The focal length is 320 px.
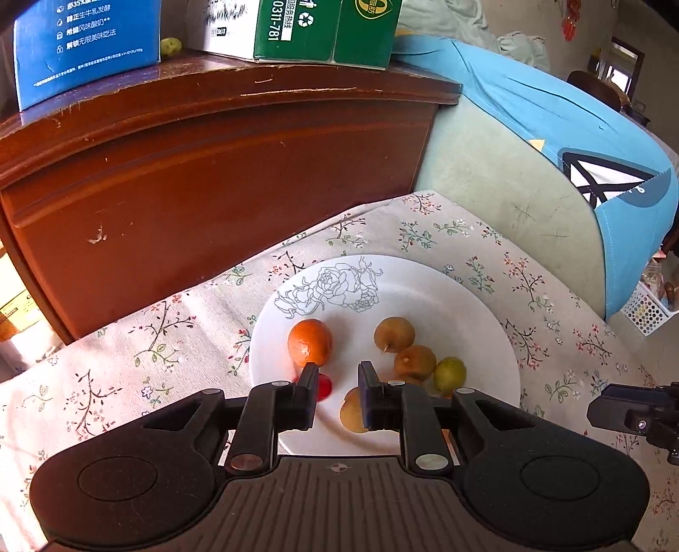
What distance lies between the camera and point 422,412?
0.083m

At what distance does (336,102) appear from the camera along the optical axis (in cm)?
23.3

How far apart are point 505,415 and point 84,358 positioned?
0.268m

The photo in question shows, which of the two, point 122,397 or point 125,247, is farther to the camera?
point 125,247

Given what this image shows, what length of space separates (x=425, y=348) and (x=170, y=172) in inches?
8.44

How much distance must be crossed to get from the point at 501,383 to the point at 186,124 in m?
0.290

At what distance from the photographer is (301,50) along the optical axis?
0.166 meters

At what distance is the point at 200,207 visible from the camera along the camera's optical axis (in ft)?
0.725

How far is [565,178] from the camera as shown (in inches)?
10.48

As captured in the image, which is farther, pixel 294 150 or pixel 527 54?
pixel 527 54

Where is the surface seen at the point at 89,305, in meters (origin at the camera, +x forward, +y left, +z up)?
(0.193, 0.199, -0.010)

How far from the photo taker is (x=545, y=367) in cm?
23.7

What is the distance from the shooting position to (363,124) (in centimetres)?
27.5

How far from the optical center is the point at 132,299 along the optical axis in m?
0.222

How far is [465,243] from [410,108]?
164mm

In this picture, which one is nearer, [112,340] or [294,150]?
[112,340]

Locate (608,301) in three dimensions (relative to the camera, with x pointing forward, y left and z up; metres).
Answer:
(0.275, -0.317, -0.009)
